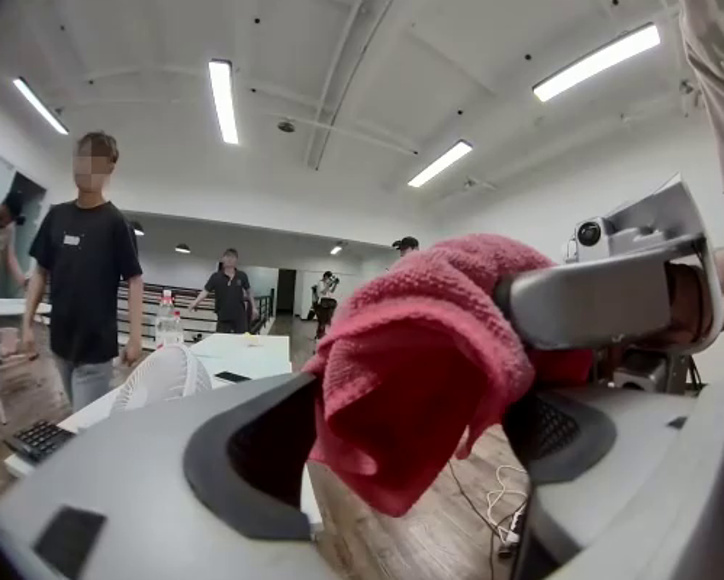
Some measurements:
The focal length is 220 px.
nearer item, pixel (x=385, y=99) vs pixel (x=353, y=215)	pixel (x=385, y=99)
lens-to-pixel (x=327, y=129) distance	8ft
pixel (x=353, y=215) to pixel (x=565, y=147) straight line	11ft
